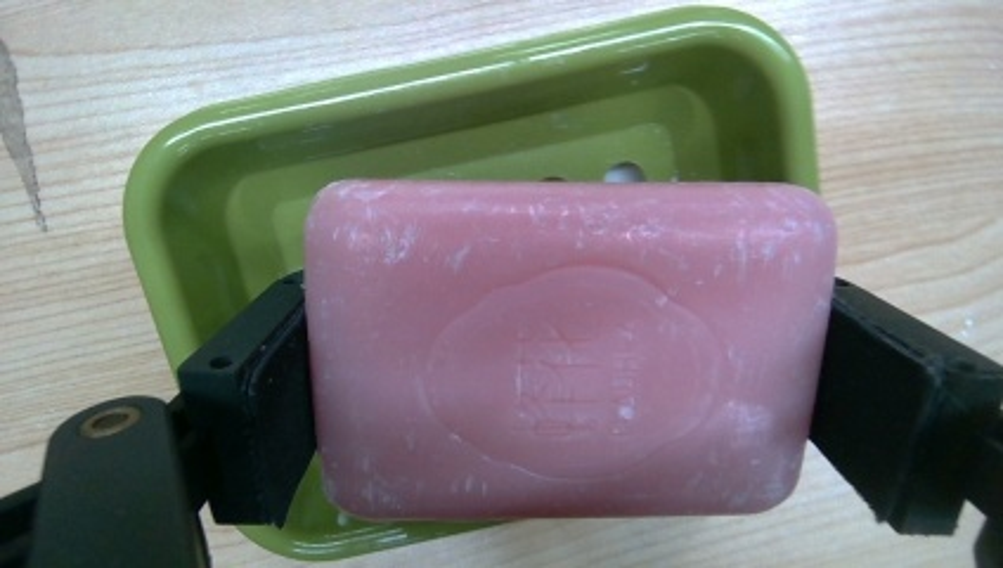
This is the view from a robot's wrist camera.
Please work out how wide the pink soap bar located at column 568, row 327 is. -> around 4.7 cm
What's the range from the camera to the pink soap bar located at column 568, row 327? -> around 6.8 cm
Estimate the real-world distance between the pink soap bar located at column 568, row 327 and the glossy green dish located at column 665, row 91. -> around 7.1 cm
